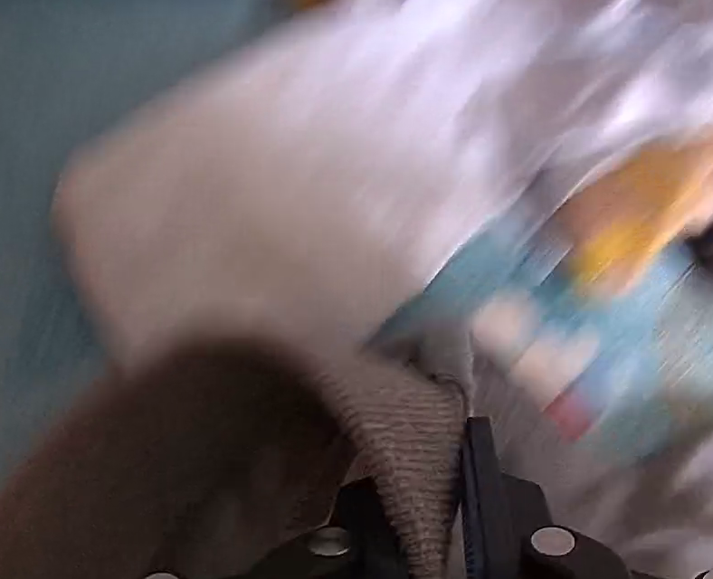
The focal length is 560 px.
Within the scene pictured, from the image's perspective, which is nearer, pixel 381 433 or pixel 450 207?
pixel 381 433

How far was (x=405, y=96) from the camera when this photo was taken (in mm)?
253

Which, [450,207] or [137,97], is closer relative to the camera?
[137,97]

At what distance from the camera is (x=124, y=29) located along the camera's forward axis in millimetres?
207

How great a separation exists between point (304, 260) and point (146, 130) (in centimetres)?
7.7

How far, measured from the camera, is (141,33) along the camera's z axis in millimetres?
211

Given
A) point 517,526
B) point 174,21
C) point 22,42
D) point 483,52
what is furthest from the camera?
point 483,52

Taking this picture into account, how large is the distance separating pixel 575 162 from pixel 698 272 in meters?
0.195

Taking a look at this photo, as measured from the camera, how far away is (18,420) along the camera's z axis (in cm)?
15.4

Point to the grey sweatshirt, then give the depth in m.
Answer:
(406, 419), 0.105 m

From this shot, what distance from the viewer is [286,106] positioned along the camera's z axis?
0.728ft

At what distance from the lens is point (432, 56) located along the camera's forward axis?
25.3 cm

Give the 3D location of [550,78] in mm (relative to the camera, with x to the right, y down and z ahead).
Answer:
(93, -105, 249)

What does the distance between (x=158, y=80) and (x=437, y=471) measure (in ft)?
0.624

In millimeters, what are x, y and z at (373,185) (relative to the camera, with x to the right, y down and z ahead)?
(7, -44, 234)

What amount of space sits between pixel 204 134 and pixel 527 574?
0.182 meters

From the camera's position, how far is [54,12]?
0.193 meters

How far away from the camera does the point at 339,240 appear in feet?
0.712
